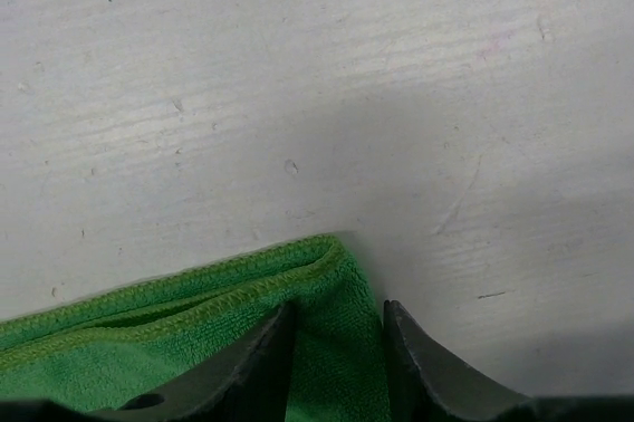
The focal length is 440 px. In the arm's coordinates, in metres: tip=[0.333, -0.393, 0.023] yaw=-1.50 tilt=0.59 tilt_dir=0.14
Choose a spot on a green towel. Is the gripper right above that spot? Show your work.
Green towel: pixel (97, 352)
Where the gripper would land: (340, 307)
Error right in the picture ≈ -0.087 m
Error up in the picture ≈ -0.019 m
Picture right, in the arm's axes = (cos(yaw), sin(yaw)) = (cos(-1.50), sin(-1.50)) = (0.071, -0.997)
Picture up, in the arm's axes = (-sin(yaw), cos(yaw)) = (0.997, 0.071)
Move = error right × picture right + error up × picture up = -0.087 × (0.071, -0.997) + (-0.019) × (0.997, 0.071) = (-0.025, 0.085) m
Target = tip + move = (0.333, -0.393) + (-0.025, 0.085) = (0.308, -0.308) m
Length of the move = √((-0.025)² + 0.085²) = 0.089 m
Lined up (within 0.02 m)? 0.089 ≥ 0.02, so no
